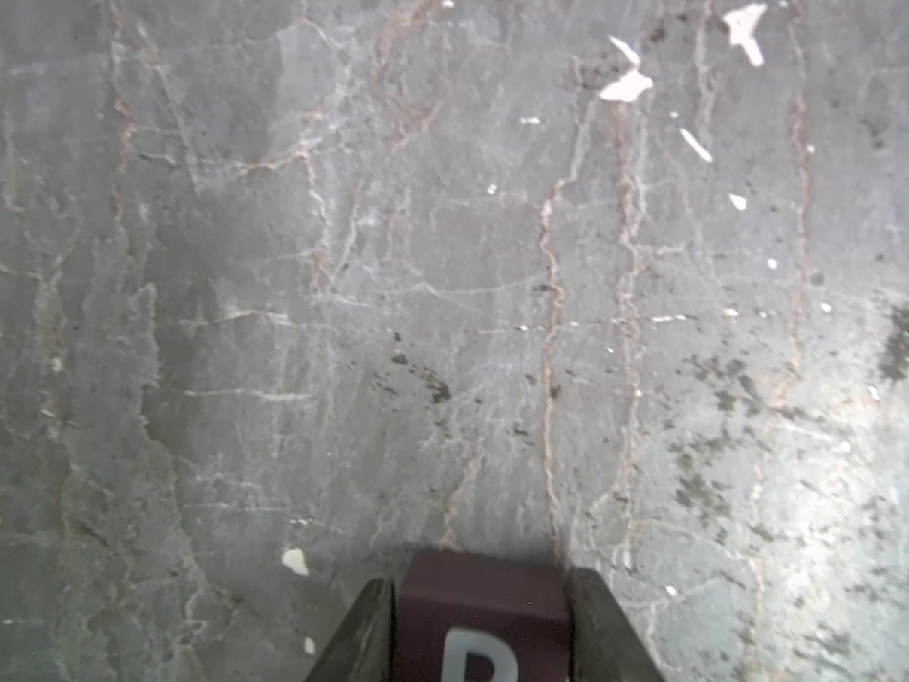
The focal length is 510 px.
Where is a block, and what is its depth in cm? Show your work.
Pixel: (484, 620)
Edge pixels: (393, 652), (567, 676)
Apparent size = √((567 − 393)² + (676 − 652)²) = 176 px
Actual size ≈ 2.8 cm
Depth = focal length × actual size / apparent size = 510 × 2.8 / 176 = 8.1 cm
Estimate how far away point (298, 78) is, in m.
0.101
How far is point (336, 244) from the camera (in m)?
0.100
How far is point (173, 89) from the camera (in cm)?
10.3
